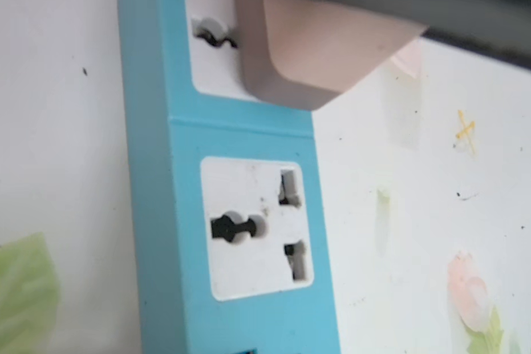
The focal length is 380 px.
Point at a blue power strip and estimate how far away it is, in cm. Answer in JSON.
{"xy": [234, 277], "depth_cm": 9.6}
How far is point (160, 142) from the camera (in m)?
0.098
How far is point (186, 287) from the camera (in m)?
0.089
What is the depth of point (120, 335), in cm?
11.0
